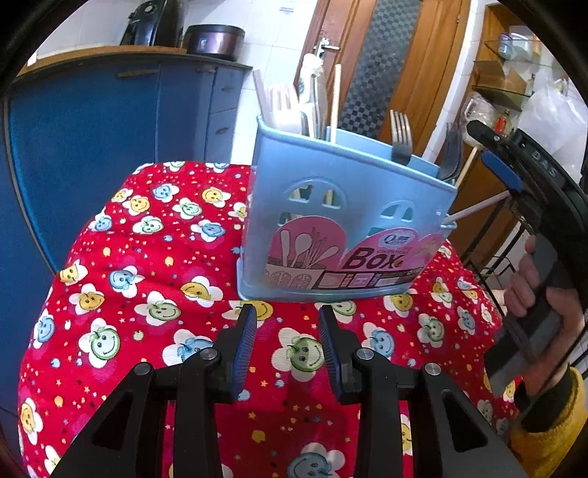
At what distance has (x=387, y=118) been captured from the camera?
106.4 cm

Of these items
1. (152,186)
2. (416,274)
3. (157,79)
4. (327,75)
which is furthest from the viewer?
(327,75)

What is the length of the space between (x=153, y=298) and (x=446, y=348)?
0.29m

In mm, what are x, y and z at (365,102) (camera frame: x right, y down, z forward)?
(430, -846, 1025)

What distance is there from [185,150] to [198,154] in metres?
0.13

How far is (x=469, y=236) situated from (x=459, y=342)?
2.630 feet

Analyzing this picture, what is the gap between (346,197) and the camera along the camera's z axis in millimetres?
126

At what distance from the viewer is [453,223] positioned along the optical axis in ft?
0.57

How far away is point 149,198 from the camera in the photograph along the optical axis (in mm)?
258

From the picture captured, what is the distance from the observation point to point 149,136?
521 mm

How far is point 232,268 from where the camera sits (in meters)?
0.22

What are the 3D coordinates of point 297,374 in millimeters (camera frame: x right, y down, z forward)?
(6, 86, 143)

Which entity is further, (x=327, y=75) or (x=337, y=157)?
(x=327, y=75)

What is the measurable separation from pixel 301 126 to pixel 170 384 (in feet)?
0.51

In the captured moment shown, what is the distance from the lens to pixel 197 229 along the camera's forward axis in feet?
0.77

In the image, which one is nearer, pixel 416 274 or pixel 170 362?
pixel 170 362

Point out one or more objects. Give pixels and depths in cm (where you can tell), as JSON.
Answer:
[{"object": "red flowered cloth", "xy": [147, 279], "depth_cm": 17.5}, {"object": "light blue utensil box", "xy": [342, 232], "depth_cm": 14.2}, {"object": "blue kitchen counter", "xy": [92, 121]}]

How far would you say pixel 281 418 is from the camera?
12.0 cm
